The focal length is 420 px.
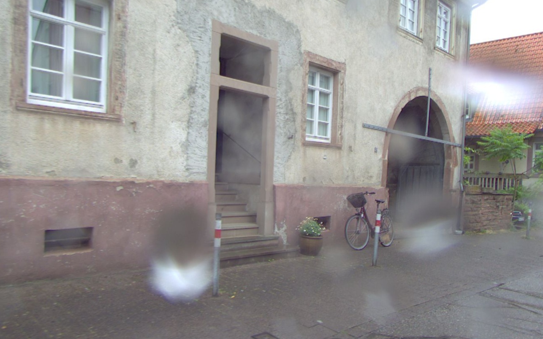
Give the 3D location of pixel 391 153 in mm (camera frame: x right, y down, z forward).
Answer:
(4023, -510, 14406)

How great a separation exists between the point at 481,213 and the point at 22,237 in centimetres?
1391

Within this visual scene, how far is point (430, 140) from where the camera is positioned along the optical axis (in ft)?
43.8

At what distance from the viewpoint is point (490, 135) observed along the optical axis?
54.5 feet

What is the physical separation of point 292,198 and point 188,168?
237 cm

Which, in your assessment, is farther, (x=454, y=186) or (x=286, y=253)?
(x=454, y=186)

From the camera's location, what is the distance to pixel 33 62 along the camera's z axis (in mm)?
5181

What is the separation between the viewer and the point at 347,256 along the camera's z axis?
7.36 meters

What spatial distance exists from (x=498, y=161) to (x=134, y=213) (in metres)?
19.7

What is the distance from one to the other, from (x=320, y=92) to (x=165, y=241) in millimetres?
4843

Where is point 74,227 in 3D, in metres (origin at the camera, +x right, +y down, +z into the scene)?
(-2.55, 0.72, 5.19)

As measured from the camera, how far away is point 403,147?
45.9 feet

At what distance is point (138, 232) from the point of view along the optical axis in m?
5.57

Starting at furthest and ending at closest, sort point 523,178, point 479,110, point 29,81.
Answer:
1. point 479,110
2. point 523,178
3. point 29,81

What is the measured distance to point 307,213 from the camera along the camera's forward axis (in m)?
8.13

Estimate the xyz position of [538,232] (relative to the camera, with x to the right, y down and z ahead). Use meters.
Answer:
(8.65, 1.99, 14.04)

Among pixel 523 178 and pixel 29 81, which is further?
pixel 523 178

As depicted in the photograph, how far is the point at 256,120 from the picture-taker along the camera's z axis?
26.8 ft

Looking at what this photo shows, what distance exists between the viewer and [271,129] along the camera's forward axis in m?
7.54

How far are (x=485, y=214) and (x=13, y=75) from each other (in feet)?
47.0

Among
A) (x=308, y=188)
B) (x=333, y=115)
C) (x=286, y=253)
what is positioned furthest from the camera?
(x=333, y=115)

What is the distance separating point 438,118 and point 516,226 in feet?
18.6
